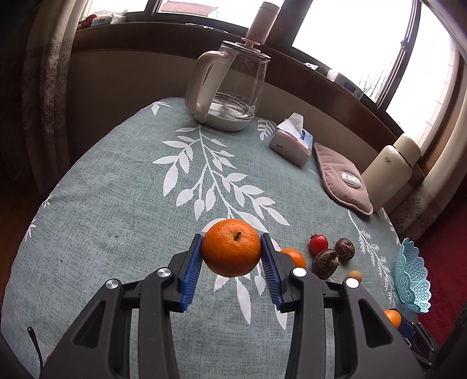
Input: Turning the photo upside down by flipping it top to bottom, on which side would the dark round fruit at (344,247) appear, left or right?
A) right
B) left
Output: A)
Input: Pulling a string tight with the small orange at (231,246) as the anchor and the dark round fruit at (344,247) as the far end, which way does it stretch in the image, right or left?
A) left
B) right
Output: B)
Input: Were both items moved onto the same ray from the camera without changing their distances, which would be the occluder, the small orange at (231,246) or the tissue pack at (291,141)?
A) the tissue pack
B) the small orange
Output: B)
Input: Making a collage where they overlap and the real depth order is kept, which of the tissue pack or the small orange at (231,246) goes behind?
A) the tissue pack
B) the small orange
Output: A)
